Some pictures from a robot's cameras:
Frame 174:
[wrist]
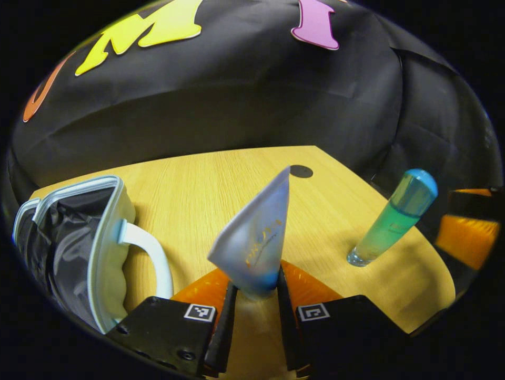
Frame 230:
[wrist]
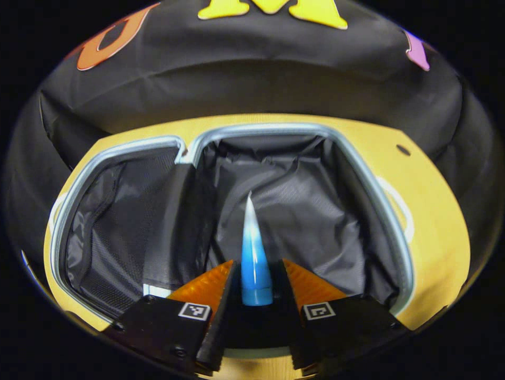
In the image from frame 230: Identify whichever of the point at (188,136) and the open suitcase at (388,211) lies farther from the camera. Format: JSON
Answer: {"answer": "point at (188,136)"}
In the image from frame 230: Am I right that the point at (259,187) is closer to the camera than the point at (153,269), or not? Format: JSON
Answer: {"answer": false}
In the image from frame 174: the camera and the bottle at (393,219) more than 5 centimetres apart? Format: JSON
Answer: {"answer": true}
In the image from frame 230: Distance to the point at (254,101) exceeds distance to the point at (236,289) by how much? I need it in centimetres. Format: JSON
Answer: {"answer_cm": 25.5}
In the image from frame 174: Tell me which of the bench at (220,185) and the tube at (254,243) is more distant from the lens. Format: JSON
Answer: {"answer": "bench"}
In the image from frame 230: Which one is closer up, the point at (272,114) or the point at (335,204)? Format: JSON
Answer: {"answer": "point at (335,204)"}
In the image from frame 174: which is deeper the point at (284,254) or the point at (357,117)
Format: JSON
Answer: {"answer": "point at (357,117)"}
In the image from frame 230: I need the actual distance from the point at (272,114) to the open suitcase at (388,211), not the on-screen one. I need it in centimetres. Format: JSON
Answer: {"answer_cm": 36.4}
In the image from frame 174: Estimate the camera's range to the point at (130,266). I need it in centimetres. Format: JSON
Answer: {"answer_cm": 14.6}
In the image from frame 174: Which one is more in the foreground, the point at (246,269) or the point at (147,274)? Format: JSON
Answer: {"answer": "point at (246,269)"}
